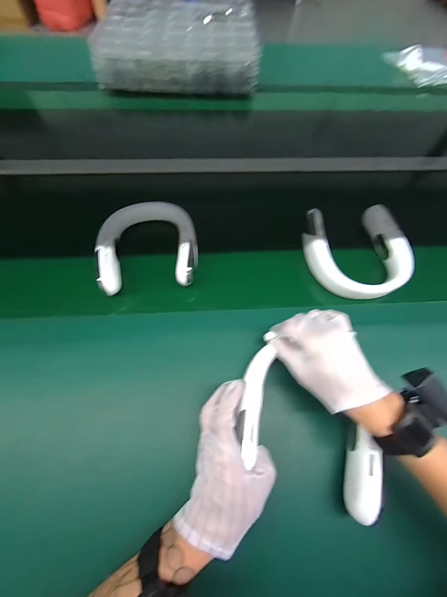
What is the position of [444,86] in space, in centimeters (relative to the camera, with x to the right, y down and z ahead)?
(82.2, -78.7, 87.4)

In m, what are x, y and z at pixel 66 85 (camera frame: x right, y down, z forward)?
(-0.613, -0.828, 0.918)

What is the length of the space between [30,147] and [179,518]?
4.492ft

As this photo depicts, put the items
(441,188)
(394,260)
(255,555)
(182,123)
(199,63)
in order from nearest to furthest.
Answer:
1. (255,555)
2. (394,260)
3. (199,63)
4. (182,123)
5. (441,188)

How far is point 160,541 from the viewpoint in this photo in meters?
0.258

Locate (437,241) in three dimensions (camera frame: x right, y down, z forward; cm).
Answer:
(150.9, -40.2, 165.8)

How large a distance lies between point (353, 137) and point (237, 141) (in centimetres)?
77.2

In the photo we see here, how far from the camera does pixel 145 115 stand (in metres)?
0.918

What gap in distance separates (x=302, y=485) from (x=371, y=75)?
60.78 inches

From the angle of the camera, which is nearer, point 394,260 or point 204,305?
point 394,260

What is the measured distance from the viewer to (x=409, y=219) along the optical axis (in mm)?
1734

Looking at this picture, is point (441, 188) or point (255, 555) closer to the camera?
point (255, 555)

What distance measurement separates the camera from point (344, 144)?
1375 millimetres

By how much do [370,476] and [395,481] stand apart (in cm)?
8.8

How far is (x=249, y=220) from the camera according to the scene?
1.366 meters

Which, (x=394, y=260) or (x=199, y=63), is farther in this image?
(x=199, y=63)

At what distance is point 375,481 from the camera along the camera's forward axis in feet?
0.896

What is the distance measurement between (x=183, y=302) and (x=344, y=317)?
1.637 ft

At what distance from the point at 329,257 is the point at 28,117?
1197 mm

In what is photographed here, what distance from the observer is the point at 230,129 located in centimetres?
100.2

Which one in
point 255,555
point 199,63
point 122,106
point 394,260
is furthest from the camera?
point 122,106

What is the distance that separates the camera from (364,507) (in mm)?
269

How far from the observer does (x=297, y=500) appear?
1.048ft
